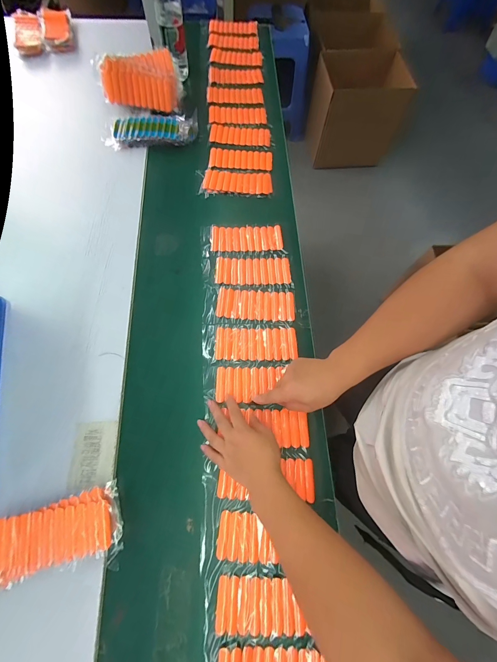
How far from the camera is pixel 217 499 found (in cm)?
43.9

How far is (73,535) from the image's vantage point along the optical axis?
15.41 inches

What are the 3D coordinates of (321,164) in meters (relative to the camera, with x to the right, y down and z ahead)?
(0.497, -1.132, 1.931)

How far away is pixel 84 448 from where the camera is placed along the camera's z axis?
0.460 m

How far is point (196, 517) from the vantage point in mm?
443

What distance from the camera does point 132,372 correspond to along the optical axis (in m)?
0.513

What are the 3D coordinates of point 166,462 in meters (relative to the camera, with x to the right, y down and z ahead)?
(-0.141, 0.226, 0.480)

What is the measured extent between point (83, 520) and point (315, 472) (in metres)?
0.355

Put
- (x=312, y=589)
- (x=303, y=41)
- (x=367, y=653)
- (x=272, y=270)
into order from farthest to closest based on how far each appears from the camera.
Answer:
1. (x=303, y=41)
2. (x=272, y=270)
3. (x=312, y=589)
4. (x=367, y=653)

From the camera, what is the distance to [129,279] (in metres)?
0.566

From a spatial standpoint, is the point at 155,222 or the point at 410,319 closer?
the point at 410,319

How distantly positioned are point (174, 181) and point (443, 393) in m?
0.698

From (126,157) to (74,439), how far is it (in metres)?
0.644

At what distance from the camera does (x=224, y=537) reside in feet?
1.384

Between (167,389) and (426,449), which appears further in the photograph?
(167,389)

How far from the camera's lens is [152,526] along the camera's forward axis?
16.86 inches

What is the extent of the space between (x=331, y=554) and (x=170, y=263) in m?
0.543

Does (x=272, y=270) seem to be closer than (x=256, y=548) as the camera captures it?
No

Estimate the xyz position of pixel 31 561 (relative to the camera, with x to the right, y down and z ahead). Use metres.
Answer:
(-0.305, 0.325, 0.391)

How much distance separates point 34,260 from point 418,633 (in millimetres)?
799

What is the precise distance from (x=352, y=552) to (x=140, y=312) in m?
0.490

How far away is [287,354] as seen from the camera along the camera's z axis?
52.8cm

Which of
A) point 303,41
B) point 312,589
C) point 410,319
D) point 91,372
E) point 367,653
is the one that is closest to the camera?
point 367,653
